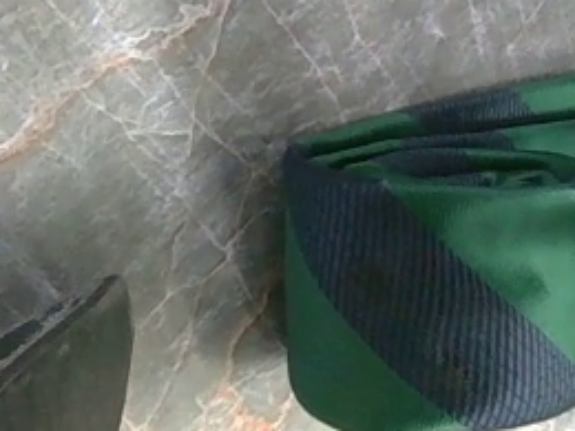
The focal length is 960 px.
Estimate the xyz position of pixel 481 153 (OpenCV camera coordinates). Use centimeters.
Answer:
(3.5, -1.1, 17.2)

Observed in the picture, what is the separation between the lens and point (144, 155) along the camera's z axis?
16.1cm

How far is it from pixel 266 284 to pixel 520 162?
52 millimetres

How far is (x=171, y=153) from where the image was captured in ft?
0.539

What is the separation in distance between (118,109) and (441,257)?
0.057 m

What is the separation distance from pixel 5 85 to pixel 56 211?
0.82 inches

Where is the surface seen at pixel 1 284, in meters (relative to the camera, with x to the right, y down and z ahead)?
(-0.043, 0.010, 0.149)

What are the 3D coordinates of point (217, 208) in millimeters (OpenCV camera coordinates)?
(-12, -1, 171)

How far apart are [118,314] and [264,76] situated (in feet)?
0.176

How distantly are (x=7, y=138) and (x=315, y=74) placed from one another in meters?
0.060

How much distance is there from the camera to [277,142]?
17.7 centimetres

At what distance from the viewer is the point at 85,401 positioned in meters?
0.129

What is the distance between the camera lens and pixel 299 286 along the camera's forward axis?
0.160 metres

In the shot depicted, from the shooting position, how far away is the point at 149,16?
0.159m

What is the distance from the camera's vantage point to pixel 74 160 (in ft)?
0.505

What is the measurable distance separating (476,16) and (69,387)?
127 millimetres

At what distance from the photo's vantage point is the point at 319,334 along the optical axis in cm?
15.7

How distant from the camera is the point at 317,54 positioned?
181mm
